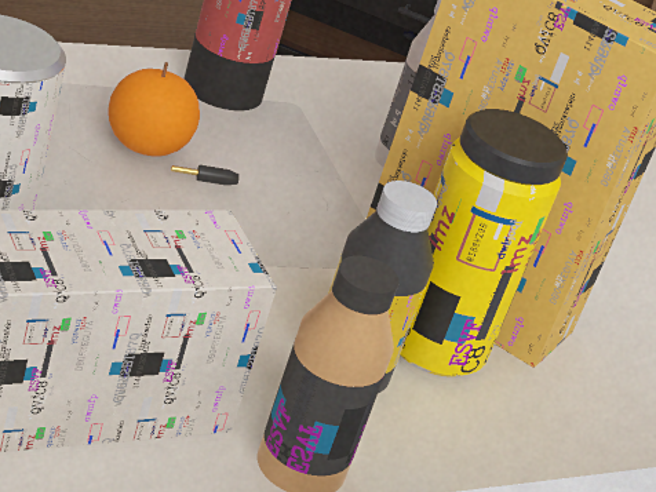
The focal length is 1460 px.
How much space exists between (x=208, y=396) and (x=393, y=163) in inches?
8.82

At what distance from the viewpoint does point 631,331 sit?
966mm

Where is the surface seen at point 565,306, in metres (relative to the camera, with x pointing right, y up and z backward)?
(0.144, -0.037, -0.884)

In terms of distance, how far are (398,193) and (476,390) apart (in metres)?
0.147

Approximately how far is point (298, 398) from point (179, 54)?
0.463 metres

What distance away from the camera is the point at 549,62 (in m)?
0.824

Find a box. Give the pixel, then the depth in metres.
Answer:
(558,80), 0.824 metres

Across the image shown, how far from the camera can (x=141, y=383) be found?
726 mm

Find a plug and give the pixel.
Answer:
(210,174)

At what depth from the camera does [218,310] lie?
0.717 meters

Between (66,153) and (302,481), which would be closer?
(302,481)

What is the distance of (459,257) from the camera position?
817 millimetres

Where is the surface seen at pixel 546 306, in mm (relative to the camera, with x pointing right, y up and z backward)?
(132, -37, -878)

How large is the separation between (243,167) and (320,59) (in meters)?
0.206

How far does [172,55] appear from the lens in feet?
3.650

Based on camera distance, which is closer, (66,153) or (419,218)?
(419,218)

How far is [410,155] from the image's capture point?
89.6cm

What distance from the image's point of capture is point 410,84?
1023mm
